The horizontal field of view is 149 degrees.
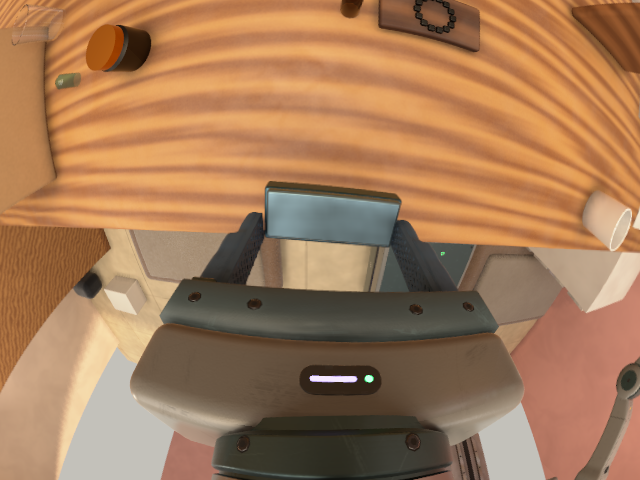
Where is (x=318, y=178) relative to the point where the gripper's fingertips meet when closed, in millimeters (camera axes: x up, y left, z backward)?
(64, 8, -113)

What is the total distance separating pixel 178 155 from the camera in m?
0.260

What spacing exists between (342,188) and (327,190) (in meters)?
0.012

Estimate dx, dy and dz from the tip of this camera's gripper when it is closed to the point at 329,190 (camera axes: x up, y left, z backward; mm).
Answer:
(23, 0, 13)

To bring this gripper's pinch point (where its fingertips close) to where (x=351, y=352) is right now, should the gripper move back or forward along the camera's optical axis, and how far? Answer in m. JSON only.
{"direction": "back", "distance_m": 0.107}

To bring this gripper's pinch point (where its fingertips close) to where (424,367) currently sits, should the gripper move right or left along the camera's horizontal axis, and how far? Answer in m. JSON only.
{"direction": "right", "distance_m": 0.020}

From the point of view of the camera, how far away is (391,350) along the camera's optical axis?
0.187ft

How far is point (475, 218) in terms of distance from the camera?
0.971 ft

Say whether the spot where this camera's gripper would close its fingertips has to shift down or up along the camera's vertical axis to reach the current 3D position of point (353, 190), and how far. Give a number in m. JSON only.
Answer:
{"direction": "up", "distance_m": 0.025}

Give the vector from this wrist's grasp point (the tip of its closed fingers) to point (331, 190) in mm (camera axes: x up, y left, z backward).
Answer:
(23, -1, 12)

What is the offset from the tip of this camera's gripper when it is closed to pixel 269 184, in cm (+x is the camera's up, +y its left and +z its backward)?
(2.8, 3.8, 1.3)

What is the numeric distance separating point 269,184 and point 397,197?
84 millimetres

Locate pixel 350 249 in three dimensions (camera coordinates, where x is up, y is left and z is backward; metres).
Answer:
(-0.050, -0.159, -1.260)

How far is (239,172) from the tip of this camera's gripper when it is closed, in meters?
0.167

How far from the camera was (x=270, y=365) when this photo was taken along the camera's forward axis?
2.05 inches

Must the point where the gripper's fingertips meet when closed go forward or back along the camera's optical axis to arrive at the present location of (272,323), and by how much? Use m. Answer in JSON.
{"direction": "back", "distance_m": 0.099}

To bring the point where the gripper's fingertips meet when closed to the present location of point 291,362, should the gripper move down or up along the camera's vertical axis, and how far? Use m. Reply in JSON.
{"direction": "down", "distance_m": 0.037}

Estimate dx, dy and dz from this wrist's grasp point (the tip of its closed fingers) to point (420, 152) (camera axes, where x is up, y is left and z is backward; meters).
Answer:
(0.094, -0.111, -0.091)

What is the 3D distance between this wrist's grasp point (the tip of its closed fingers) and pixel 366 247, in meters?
1.115
